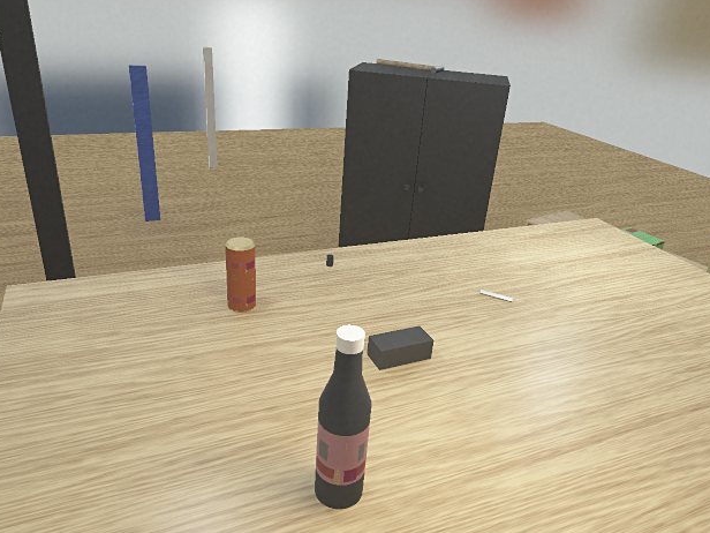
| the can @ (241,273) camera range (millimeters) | 1005 |
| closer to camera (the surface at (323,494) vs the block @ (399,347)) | surface at (323,494) |
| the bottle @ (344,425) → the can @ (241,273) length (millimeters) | 469 |
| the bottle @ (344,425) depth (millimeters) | 608 |
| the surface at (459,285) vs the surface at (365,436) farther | surface at (459,285) |
